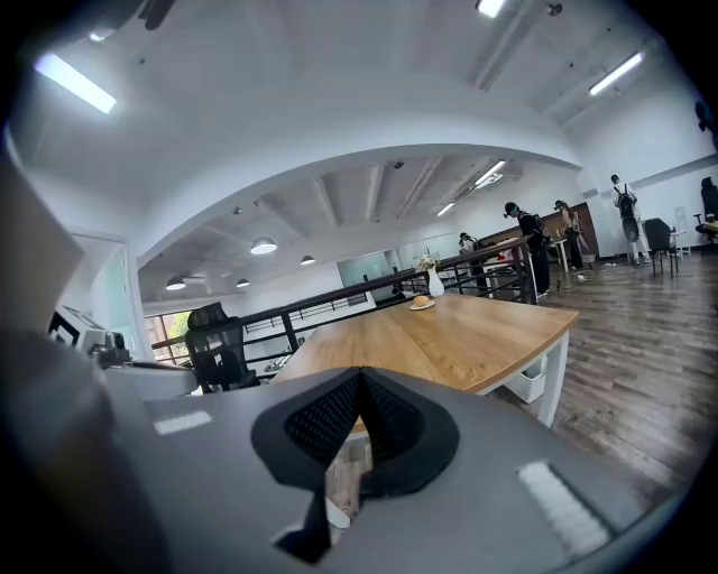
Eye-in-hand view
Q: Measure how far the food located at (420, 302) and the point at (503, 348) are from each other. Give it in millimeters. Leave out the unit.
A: 642
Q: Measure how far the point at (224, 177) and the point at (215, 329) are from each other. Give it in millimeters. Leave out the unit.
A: 1441
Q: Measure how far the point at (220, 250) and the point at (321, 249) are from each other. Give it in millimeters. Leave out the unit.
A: 3752
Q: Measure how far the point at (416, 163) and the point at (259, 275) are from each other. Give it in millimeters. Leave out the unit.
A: 6783
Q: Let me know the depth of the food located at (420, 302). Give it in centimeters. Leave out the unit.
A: 98.2
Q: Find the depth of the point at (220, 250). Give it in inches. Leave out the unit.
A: 184.8
